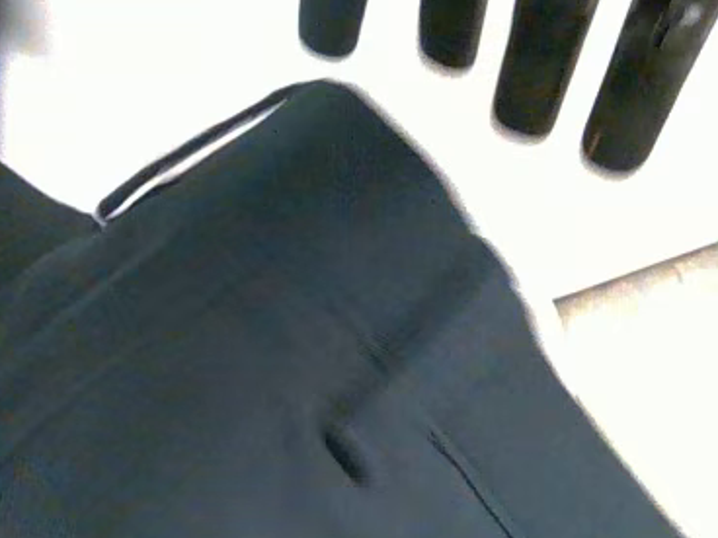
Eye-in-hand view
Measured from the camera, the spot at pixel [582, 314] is 35 in away.
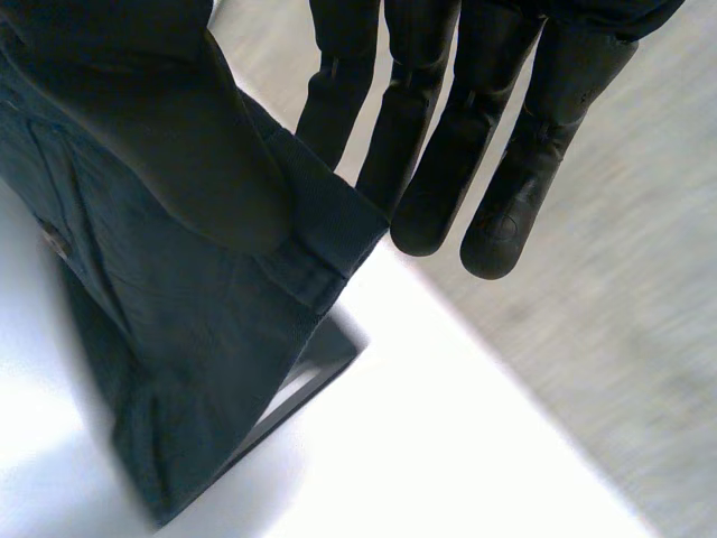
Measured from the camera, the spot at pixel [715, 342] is 20 in away.
